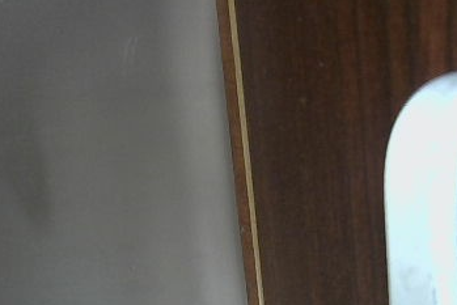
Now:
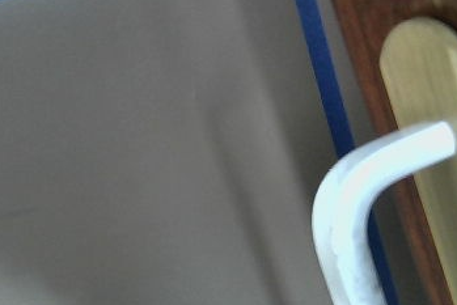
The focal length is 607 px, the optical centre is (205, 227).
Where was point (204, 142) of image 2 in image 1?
out of view
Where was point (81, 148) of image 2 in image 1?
out of view
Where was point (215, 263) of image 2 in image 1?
out of view
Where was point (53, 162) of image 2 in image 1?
out of view
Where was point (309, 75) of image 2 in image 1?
out of view
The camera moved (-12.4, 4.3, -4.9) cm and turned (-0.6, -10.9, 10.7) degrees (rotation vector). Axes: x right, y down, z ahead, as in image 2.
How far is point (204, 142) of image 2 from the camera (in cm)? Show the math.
In image 1: out of view, so can't triangulate
Depth ≈ 26.5 cm
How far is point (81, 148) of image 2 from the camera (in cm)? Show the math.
In image 1: out of view, so can't triangulate
Depth ≈ 25.3 cm
